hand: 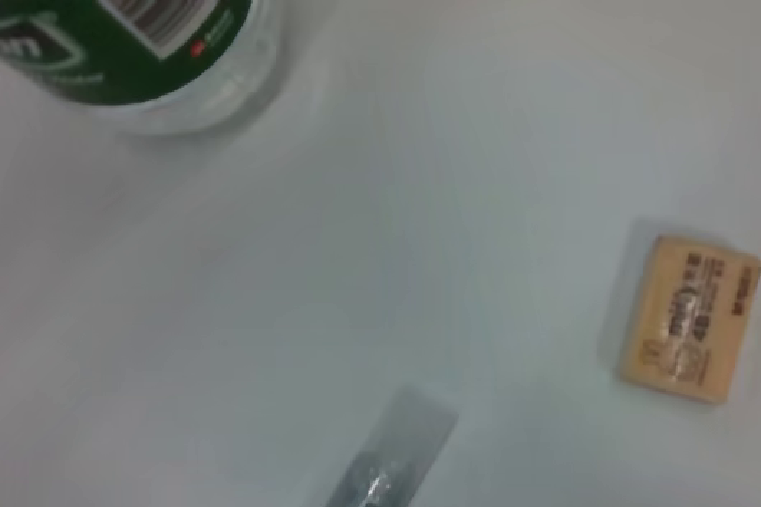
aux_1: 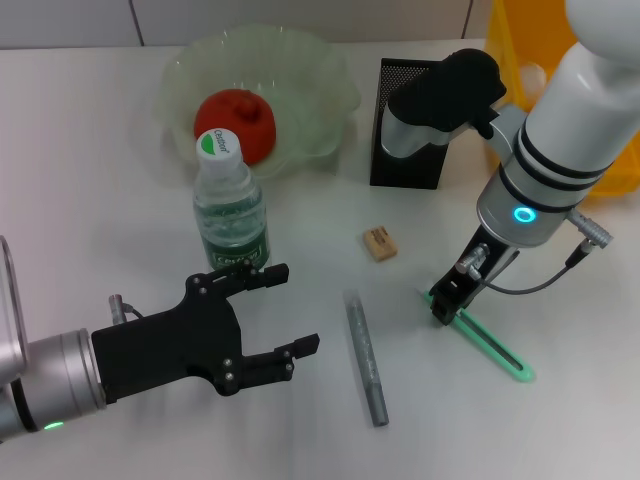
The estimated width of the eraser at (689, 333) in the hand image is 23 mm.
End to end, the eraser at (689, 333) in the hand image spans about 32 mm.
